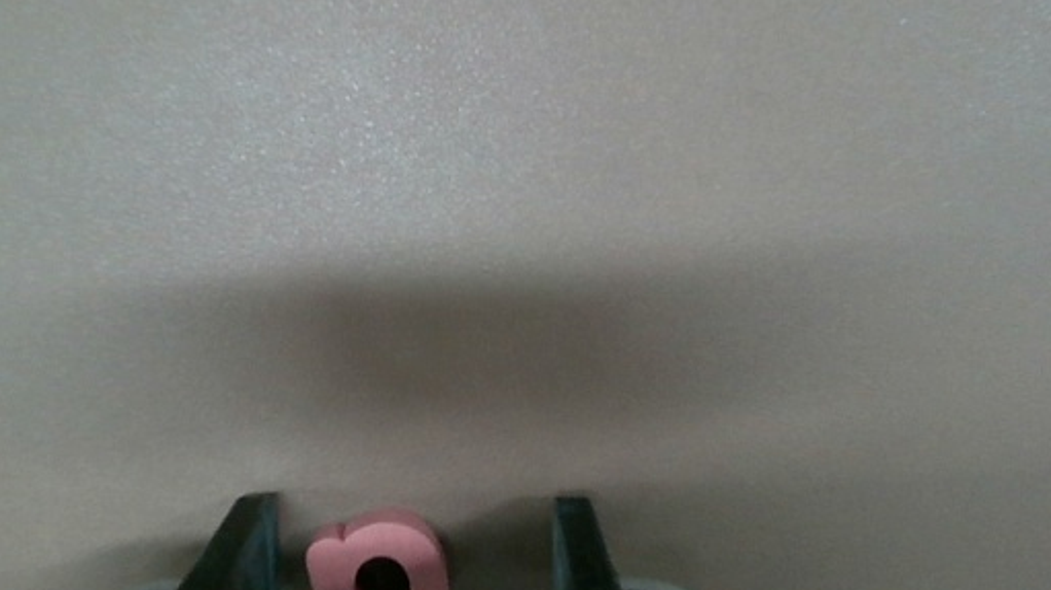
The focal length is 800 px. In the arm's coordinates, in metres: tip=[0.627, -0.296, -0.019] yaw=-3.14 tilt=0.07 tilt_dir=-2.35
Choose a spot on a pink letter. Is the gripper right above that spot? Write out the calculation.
Pink letter: at (379, 576)
Going straight down, the gripper lands at: (415, 536)
Gap right in the picture: about -0.007 m
Gap up in the picture: about -0.004 m
Picture right, in the arm's axes = (cos(yaw), sin(yaw)) = (cos(-3.14), sin(-3.14)) = (-1.000, -0.002)
Picture up, in the arm's axes = (-sin(yaw), cos(yaw)) = (0.002, -1.000)
Move = gap right * picture right + gap up * picture up = -0.007 * (-1.000, -0.002) + (-0.004) * (0.002, -1.000) = (0.007, 0.004) m
New position = tip + move = (0.627, -0.296) + (0.007, 0.004) = (0.634, -0.292) m
Length of the move = sqrt(0.007^2 + 0.004^2) = 0.008 m
Lined up (within 0.02 m)? 0.008 < 0.02, so yes
